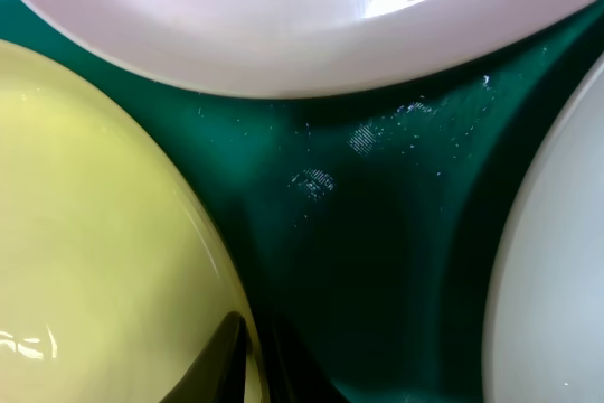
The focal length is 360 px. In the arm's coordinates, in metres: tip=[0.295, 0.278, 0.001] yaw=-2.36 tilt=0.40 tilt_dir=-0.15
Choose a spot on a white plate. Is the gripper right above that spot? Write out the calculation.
White plate: at (550, 325)
Spot straight below the gripper: (254, 333)
Offset right in the image ~ 0.062 m
Offset up in the image ~ 0.013 m
Image right, in the arm's axes = (cos(yaw), sin(yaw)) = (cos(-2.36), sin(-2.36)) = (-0.710, -0.704)
Image up, in the arm's axes = (-sin(yaw), cos(yaw)) = (0.704, -0.710)
Move = offset right * image right + offset up * image up = 0.062 * (-0.710, -0.704) + 0.013 * (0.704, -0.710) = (-0.035, -0.053) m
New position = tip + move = (0.295, 0.278) + (-0.035, -0.053) = (0.260, 0.225) m
Distance to move = sqrt((-0.035)**2 + (-0.053)**2) = 0.064 m
Lined up (within 0.02 m)? 0.064 >= 0.02, so no
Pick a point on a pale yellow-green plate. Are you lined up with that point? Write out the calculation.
Pale yellow-green plate: at (73, 290)
Spot straight below the gripper: (254, 333)
Offset right in the image ~ -0.059 m
Offset up in the image ~ 0.005 m
Image right, in the arm's axes = (cos(yaw), sin(yaw)) = (cos(-2.36), sin(-2.36)) = (-0.710, -0.704)
Image up, in the arm's axes = (-sin(yaw), cos(yaw)) = (0.704, -0.710)
Move = offset right * image right + offset up * image up = -0.059 * (-0.710, -0.704) + 0.005 * (0.704, -0.710) = (0.045, 0.038) m
New position = tip + move = (0.295, 0.278) + (0.045, 0.038) = (0.340, 0.316) m
Distance to move = sqrt(0.045**2 + 0.038**2) = 0.059 m
Lined up (within 0.02 m)? 0.059 >= 0.02, so no
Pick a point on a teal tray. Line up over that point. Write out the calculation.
Teal tray: at (356, 185)
Spot straight below the gripper: (254, 333)
Offset right in the image ~ 0.024 m
Offset up in the image ~ 0.040 m
Image right, in the arm's axes = (cos(yaw), sin(yaw)) = (cos(-2.36), sin(-2.36)) = (-0.710, -0.704)
Image up, in the arm's axes = (-sin(yaw), cos(yaw)) = (0.704, -0.710)
Move = offset right * image right + offset up * image up = 0.024 * (-0.710, -0.704) + 0.040 * (0.704, -0.710) = (0.011, -0.045) m
New position = tip + move = (0.295, 0.278) + (0.011, -0.045) = (0.306, 0.233) m
Distance to move = sqrt(0.011**2 + (-0.045)**2) = 0.046 m
Already lined up (within 0.02 m)? 0.046 >= 0.02, so no
